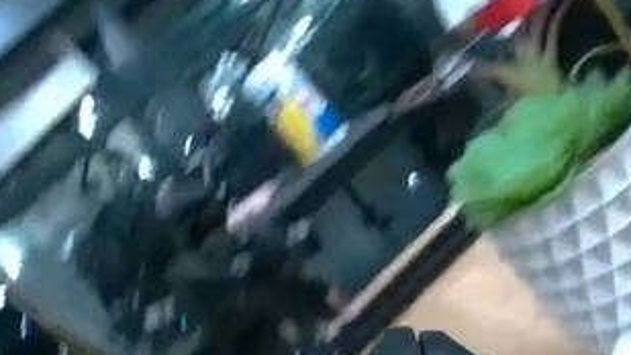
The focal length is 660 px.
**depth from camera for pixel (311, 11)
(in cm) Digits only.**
370.5

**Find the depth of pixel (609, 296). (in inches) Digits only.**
14.3

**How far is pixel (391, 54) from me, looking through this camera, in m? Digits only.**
3.679

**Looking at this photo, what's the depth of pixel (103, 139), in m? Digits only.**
3.537

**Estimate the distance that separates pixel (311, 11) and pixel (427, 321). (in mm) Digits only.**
3193

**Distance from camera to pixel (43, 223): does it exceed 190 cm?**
yes

